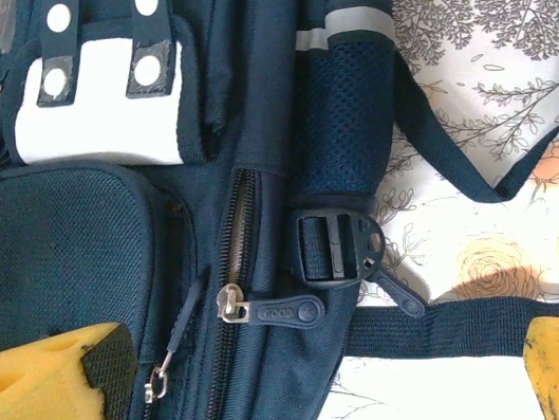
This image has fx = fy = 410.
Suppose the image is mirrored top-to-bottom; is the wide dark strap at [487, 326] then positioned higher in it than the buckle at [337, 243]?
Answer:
Yes.
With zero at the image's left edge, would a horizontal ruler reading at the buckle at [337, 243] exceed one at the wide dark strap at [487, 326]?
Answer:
No.
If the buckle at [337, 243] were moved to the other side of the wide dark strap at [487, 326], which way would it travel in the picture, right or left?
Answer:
Right.
